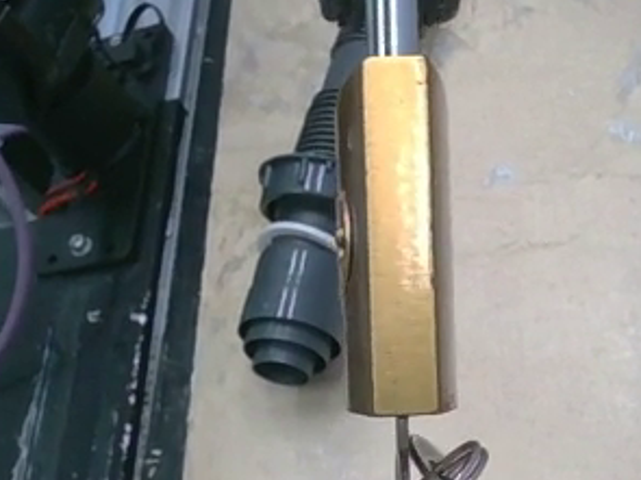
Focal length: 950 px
Comparing how far pixel (542, 478) and pixel (57, 413) are from the camera, the farther is pixel (57, 413).
Comparing how far pixel (192, 70) and pixel (435, 133) are from the camera, the farther is pixel (192, 70).
Comparing how far pixel (487, 472) and pixel (90, 81) are from the camera, the farther is pixel (90, 81).
The direct distance between pixel (542, 478) and pixel (435, 133) works out to 330 millimetres.
Judging by eye, pixel (557, 324) is 456 millimetres from the camera.
As the crow flies, pixel (487, 472) to pixel (90, 81) is 334 millimetres.
